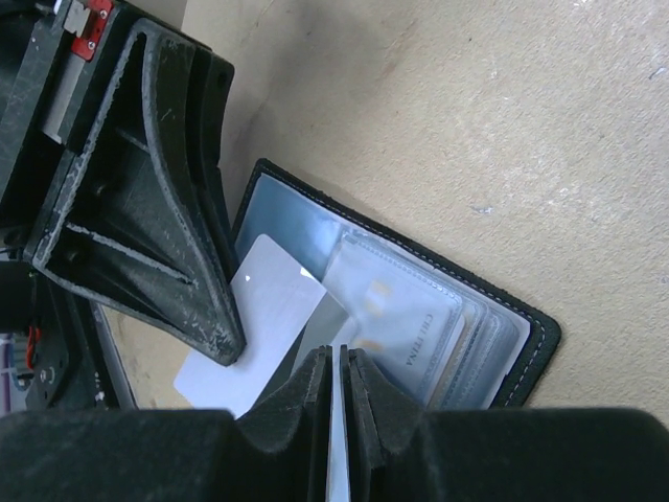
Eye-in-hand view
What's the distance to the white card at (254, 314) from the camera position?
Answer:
About 181 mm.
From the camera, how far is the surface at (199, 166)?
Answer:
About 184 mm.
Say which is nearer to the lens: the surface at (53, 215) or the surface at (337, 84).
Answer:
The surface at (53, 215).
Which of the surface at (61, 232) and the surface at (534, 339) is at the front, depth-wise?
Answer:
The surface at (534, 339).
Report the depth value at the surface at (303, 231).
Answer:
About 188 mm.
